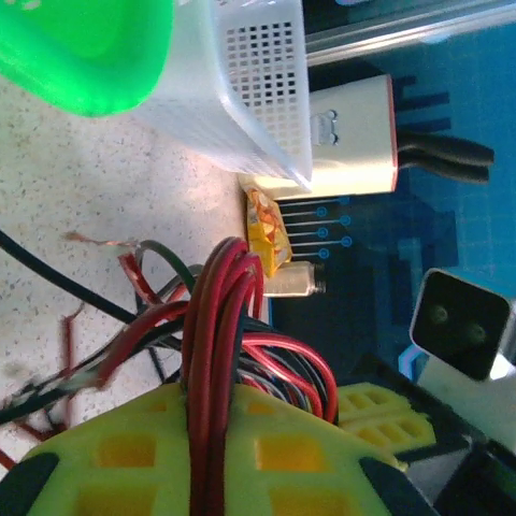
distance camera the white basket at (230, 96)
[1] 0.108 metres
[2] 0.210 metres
[2] 0.210 metres
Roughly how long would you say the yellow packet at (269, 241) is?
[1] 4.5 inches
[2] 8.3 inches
[1] 4.5 inches
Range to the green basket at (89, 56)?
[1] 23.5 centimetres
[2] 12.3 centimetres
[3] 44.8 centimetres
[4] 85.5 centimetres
[2] 12.3 centimetres
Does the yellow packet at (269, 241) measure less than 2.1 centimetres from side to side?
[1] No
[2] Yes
[1] No
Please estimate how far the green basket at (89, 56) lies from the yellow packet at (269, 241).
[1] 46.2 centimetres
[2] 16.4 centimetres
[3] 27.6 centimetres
[1] 46.2 centimetres
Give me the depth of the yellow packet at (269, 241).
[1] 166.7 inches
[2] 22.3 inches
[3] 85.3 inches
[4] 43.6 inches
[2] 22.3 inches
